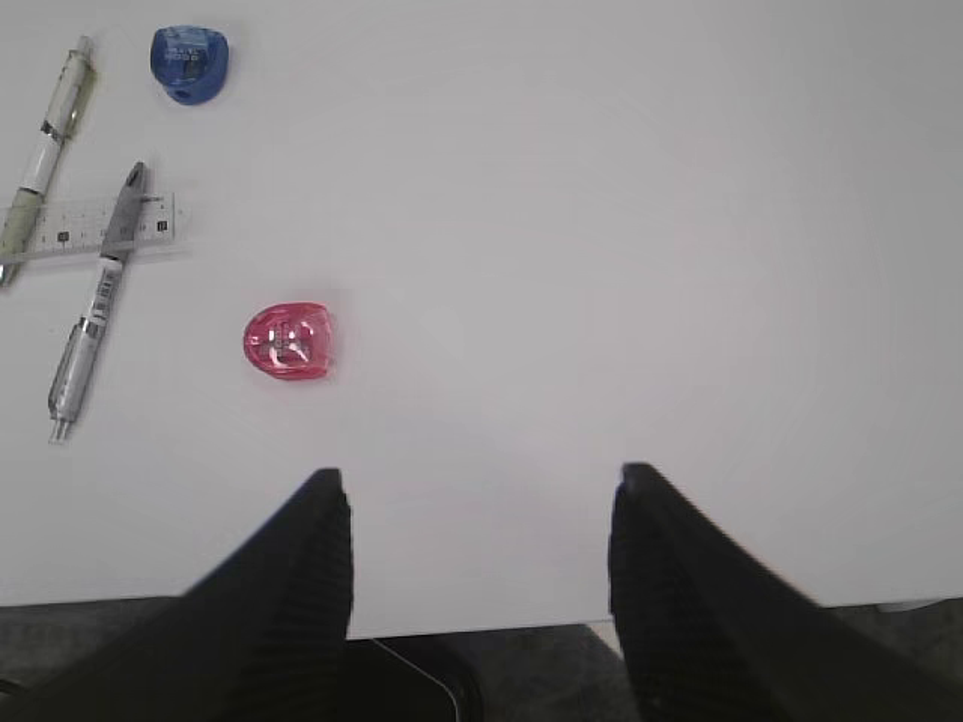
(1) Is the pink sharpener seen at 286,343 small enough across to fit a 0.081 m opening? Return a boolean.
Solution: True
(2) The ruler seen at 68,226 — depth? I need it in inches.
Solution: Around 15.0 in
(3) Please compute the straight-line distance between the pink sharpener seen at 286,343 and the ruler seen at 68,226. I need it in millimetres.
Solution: Around 132 mm
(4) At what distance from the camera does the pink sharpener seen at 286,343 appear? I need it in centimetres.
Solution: Around 36.0 cm
